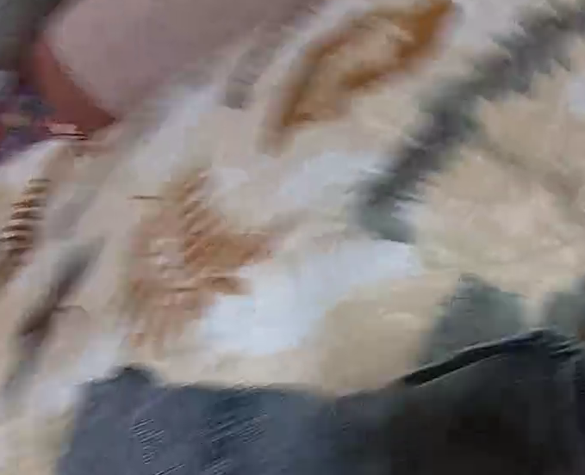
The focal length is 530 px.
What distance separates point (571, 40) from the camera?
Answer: Roughly 8.9 in
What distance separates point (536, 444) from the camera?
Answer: Roughly 4.4 in
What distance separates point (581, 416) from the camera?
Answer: Roughly 4.4 in
